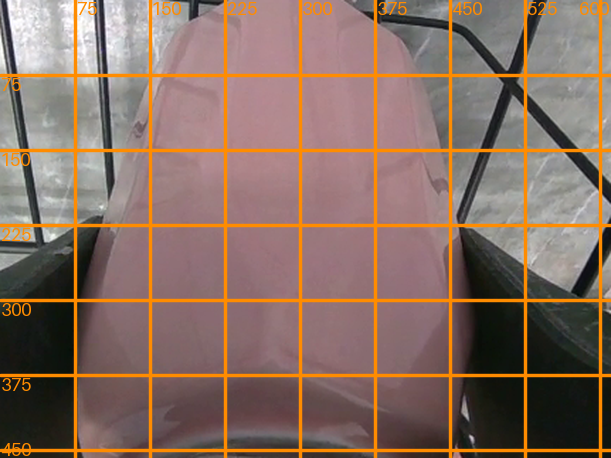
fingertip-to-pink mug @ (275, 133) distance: 1.7 inches.
